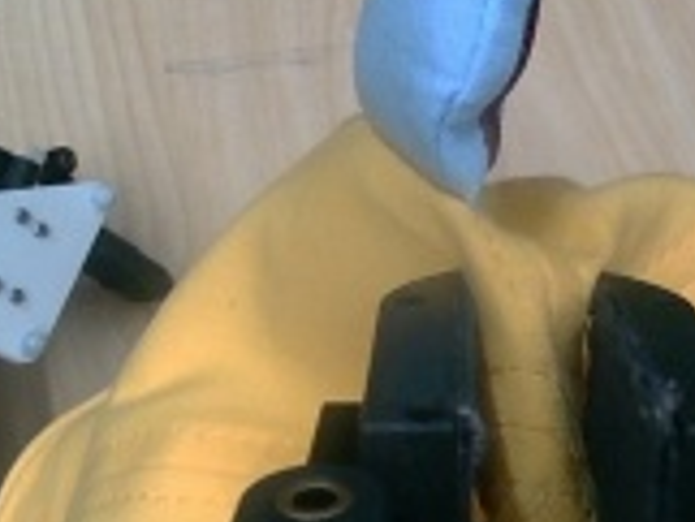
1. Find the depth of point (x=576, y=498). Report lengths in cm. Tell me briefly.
From where the picture was taken, point (x=576, y=498) is about 9.1 centimeters away.
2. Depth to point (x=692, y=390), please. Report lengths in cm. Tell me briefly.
Looking through the camera, point (x=692, y=390) is about 7.6 centimeters away.
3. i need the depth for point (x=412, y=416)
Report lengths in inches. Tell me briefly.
In this image, the depth of point (x=412, y=416) is roughly 3.0 inches.
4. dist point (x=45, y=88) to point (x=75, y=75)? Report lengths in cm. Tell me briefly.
As the crow flies, point (x=45, y=88) to point (x=75, y=75) is 1.5 centimeters.
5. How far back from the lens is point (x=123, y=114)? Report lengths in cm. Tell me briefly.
Seen from the camera, point (x=123, y=114) lies at a depth of 43.4 centimeters.
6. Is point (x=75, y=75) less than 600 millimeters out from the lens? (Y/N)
Y
